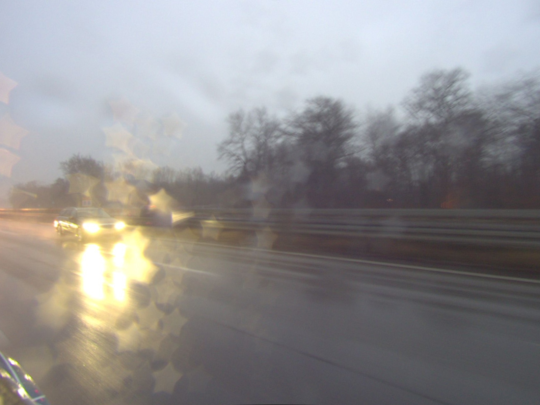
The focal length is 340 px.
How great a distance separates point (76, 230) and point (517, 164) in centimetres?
3393

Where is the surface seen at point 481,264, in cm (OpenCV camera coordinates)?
(485, 139, 760)

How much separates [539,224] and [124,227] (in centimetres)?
2040

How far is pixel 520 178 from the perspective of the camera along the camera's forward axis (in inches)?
1151

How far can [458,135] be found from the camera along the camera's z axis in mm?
33879

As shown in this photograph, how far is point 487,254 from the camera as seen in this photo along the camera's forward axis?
7950 millimetres

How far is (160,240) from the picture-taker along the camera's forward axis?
15.5 m

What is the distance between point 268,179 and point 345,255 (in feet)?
148

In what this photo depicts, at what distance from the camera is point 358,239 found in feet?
32.2

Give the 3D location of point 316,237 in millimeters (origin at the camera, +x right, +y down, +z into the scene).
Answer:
(1616, 1166, 11651)

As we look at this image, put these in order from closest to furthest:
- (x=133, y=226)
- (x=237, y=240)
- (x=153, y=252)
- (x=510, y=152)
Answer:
(x=153, y=252), (x=237, y=240), (x=133, y=226), (x=510, y=152)

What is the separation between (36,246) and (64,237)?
314cm

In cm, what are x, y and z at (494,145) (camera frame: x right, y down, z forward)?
(1954, -479, 2882)

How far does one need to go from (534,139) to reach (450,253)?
1103 inches

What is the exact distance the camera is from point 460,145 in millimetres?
32239

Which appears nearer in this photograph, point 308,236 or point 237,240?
point 308,236

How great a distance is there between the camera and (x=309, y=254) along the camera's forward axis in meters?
10.7

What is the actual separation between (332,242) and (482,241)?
4.13 metres

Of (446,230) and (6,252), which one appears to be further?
(6,252)

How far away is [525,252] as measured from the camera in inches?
285

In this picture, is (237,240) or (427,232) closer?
(427,232)

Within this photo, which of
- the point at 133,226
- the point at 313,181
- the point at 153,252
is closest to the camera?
the point at 153,252

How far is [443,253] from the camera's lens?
8.37 m
